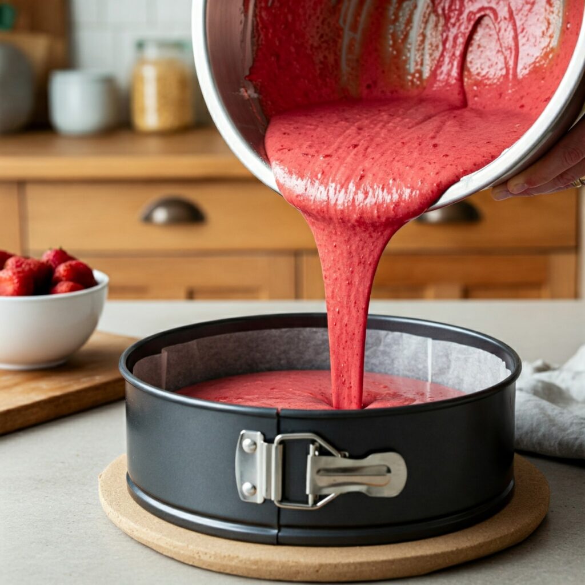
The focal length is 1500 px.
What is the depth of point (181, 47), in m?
1.980
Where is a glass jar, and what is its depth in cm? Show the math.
Position in the image: (163, 87)
Edges: (160, 131), (165, 41)
Apparent size = sqrt((165 - 160)^2 + (131 - 41)^2) = 90 px
True size ≈ 11.8 cm
Depth = focal length * true size / apparent size = 1500 * 11.8 / 90 = 196.7 cm
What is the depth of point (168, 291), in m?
1.738
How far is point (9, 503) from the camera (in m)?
1.000
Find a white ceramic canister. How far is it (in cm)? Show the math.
Position in the image: (82, 101)
Edges: (48, 92), (117, 112)
Apparent size = sqrt((117 - 48)^2 + (112 - 92)^2) = 72 px
True size ≈ 9.4 cm
Depth = focal length * true size / apparent size = 1500 * 9.4 / 72 = 195.8 cm
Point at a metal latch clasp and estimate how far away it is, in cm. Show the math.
Position in the image: (319, 471)
Edges: (236, 465), (405, 477)
Apparent size = sqrt((405 - 236)^2 + (477 - 465)^2) = 169 px
True size ≈ 10.5 cm
Depth = focal length * true size / apparent size = 1500 * 10.5 / 169 = 93.2 cm
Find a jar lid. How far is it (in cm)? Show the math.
Position in the image: (162, 47)
Edges: (136, 47), (191, 45)
Apparent size = sqrt((191 - 136)^2 + (47 - 45)^2) = 55 px
True size ≈ 7.1 cm
Depth = focal length * true size / apparent size = 1500 * 7.1 / 55 = 193.6 cm
